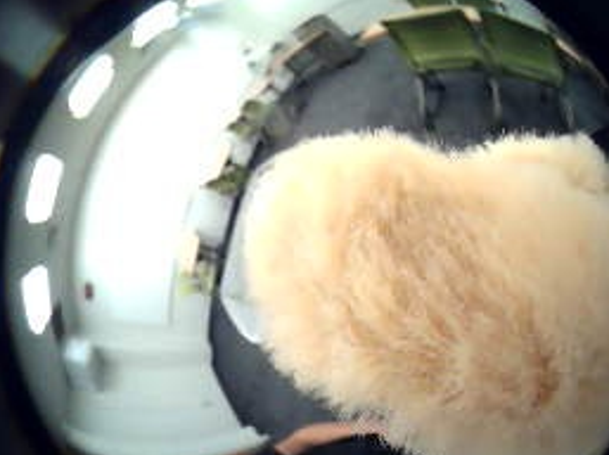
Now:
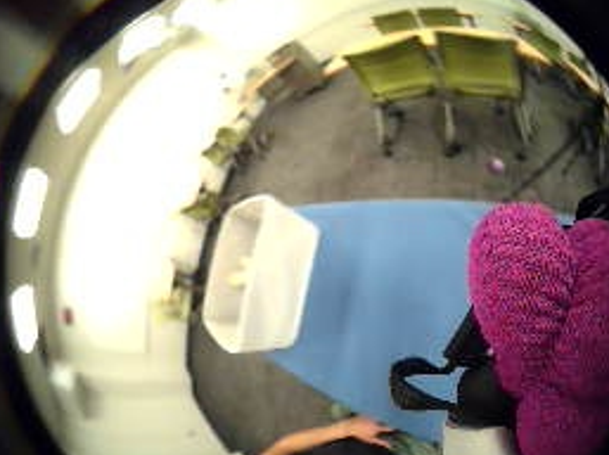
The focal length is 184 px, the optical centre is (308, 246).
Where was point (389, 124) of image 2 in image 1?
[431, 97]
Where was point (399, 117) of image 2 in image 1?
[441, 91]
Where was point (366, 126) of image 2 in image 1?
[405, 98]
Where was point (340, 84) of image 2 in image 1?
[374, 56]
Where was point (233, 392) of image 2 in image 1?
[250, 368]
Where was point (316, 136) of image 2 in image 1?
[350, 107]
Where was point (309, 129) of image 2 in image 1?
[342, 100]
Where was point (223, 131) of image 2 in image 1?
[249, 104]
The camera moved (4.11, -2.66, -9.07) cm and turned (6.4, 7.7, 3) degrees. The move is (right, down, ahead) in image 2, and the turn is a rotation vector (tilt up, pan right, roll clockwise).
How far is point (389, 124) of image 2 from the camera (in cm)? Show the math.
In image 1: (431, 97)
Lens distortion: too large to triangulate
Estimated depth: about 129.0 cm
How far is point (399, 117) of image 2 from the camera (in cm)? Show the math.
In image 1: (441, 91)
Lens distortion: too large to triangulate
Estimated depth: about 124.4 cm
